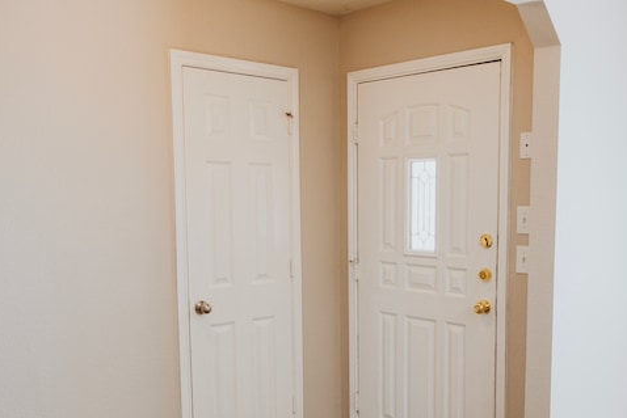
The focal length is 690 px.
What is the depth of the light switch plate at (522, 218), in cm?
309.2
